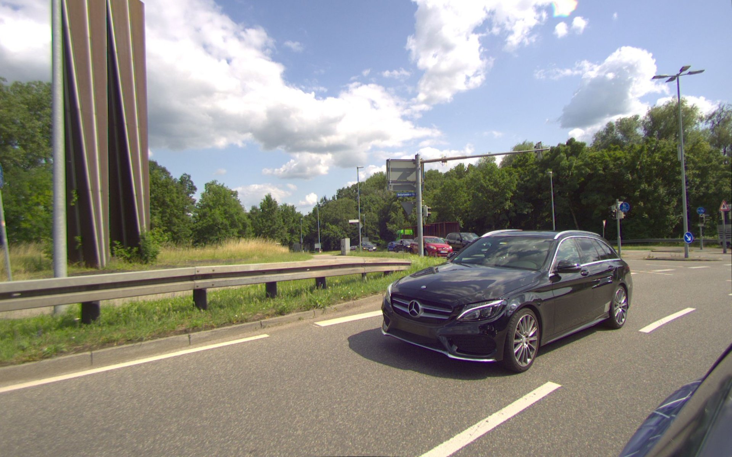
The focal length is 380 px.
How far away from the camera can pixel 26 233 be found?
41346 millimetres

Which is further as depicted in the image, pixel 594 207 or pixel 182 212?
pixel 182 212

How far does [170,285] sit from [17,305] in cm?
153

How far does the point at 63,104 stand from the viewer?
569 cm

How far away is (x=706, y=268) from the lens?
15000 millimetres

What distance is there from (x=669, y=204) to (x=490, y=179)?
63.9 ft

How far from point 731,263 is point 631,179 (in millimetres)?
28083

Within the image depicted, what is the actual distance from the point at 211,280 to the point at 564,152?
4895 cm

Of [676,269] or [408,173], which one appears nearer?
[676,269]

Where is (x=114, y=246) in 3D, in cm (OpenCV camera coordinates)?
(-1076, 93, 1650)

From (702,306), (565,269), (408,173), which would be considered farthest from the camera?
(408,173)

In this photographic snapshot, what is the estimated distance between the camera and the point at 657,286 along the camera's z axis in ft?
32.1

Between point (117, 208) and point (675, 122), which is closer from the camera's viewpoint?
point (117, 208)

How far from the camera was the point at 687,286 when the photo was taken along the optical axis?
392 inches

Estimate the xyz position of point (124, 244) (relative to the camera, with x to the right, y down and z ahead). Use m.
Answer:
(-10.47, 0.87, 16.74)

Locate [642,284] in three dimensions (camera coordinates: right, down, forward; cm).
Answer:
(764, 158, 1025)

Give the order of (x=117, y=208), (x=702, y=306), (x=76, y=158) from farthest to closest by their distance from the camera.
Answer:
1. (x=117, y=208)
2. (x=76, y=158)
3. (x=702, y=306)

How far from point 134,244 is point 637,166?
48.8m

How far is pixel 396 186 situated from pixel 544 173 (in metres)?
33.1

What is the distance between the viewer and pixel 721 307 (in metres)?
7.23

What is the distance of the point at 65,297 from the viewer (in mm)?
4356

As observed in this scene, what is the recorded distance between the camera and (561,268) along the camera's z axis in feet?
15.2

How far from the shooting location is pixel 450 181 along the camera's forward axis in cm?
5958
